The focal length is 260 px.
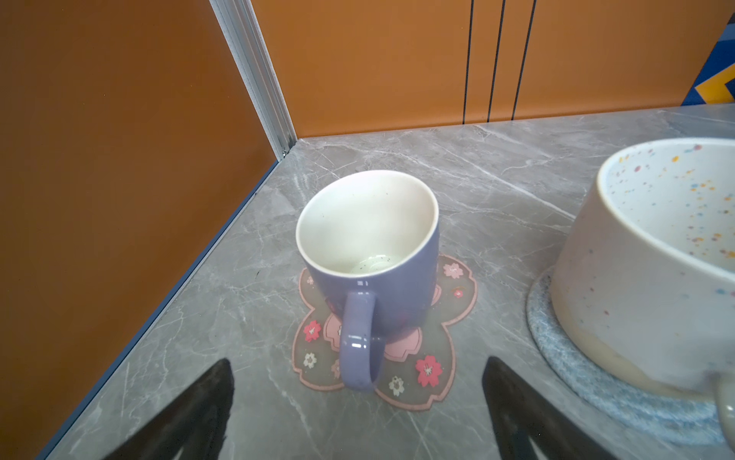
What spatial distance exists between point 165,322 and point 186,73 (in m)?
0.30

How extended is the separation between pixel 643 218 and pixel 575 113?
32.3cm

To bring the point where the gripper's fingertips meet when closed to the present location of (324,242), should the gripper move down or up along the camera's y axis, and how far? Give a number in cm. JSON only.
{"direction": "up", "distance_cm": 4.0}

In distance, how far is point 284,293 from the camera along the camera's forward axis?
0.791 feet

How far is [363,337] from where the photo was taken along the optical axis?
11.9 centimetres

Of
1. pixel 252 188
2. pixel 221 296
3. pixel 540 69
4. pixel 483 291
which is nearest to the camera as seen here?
pixel 483 291

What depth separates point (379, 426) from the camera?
156mm

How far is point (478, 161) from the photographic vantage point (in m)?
0.32

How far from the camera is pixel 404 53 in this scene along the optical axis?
0.39 m

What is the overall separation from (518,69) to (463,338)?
37.4cm

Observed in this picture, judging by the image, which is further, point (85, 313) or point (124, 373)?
point (85, 313)

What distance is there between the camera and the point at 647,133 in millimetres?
297

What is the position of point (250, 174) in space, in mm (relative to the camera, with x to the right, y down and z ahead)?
(-195, -87, 466)

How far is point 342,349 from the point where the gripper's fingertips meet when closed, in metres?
0.03

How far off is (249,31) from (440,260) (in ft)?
1.43

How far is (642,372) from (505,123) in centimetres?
33.5

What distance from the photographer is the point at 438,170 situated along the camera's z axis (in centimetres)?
32.8

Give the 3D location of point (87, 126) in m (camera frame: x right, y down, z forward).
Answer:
(-0.267, -0.092, 0.254)

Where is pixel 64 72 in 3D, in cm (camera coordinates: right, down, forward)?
(-26.9, -13.2, 23.5)

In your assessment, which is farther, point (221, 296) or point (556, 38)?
point (556, 38)

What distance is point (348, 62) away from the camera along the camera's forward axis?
41.0 cm

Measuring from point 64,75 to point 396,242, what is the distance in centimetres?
33.2

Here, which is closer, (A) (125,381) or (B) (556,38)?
(A) (125,381)

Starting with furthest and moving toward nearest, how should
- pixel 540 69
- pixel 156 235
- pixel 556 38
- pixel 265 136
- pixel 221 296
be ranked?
pixel 265 136
pixel 540 69
pixel 556 38
pixel 156 235
pixel 221 296

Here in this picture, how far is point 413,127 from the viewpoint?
1.489 ft

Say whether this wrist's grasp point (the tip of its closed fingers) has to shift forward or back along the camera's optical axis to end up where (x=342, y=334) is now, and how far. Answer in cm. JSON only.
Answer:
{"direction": "forward", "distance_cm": 2.8}

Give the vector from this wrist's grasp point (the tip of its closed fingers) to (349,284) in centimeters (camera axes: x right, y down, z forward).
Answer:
(-0.4, -2.4, 3.4)
